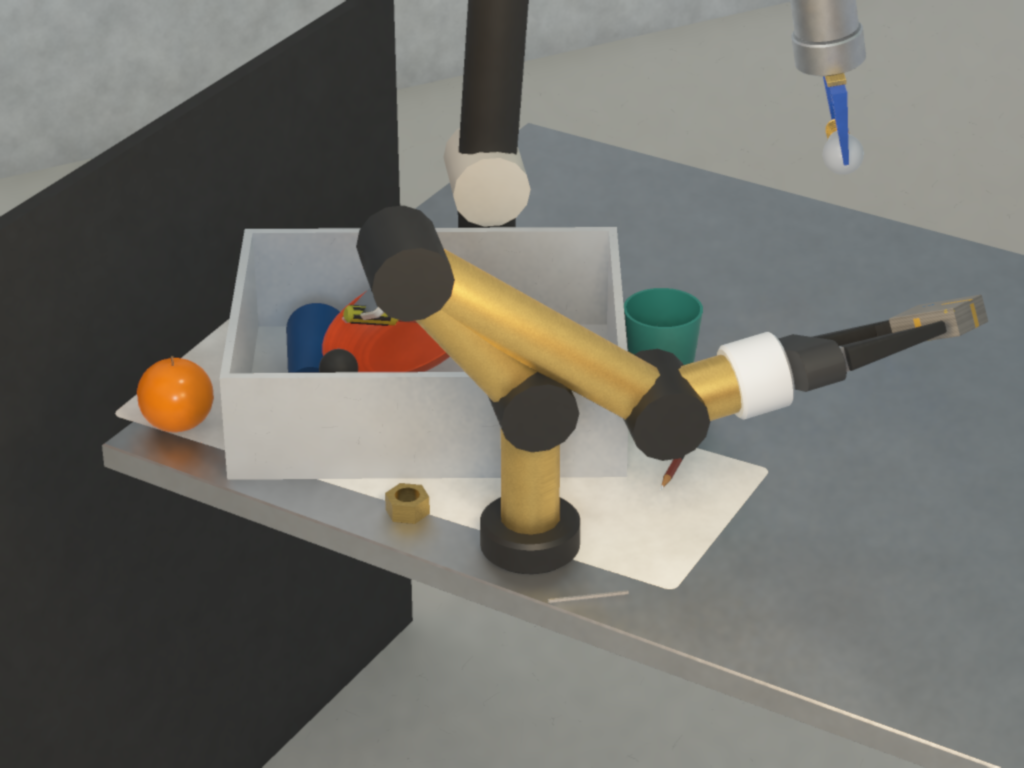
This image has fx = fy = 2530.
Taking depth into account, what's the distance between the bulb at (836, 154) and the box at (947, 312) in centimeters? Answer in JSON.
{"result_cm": 48}
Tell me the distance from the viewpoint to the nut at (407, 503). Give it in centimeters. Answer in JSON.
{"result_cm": 246}
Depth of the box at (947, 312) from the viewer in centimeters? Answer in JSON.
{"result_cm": 236}
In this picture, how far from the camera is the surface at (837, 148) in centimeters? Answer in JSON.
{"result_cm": 280}
